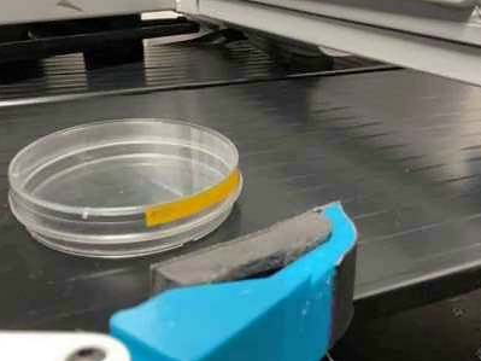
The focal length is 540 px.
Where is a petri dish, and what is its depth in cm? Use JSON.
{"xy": [116, 188], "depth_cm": 23.9}
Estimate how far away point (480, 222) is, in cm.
23.5
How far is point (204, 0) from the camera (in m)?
0.486
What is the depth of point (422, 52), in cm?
31.4
